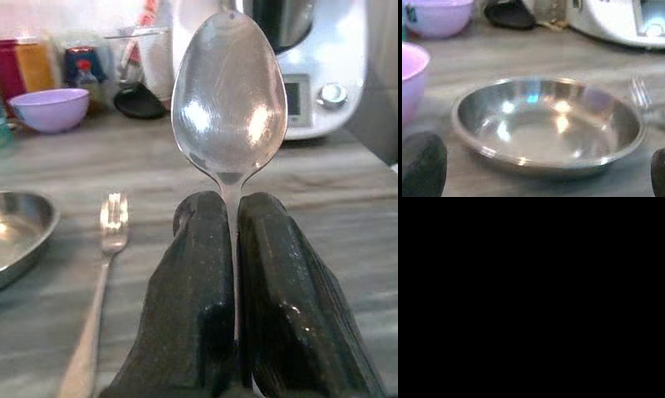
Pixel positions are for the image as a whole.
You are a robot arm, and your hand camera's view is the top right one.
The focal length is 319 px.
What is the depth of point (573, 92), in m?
0.313
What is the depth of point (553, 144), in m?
0.274
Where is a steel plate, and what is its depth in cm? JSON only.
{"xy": [547, 125], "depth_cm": 29.8}
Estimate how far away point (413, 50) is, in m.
0.282
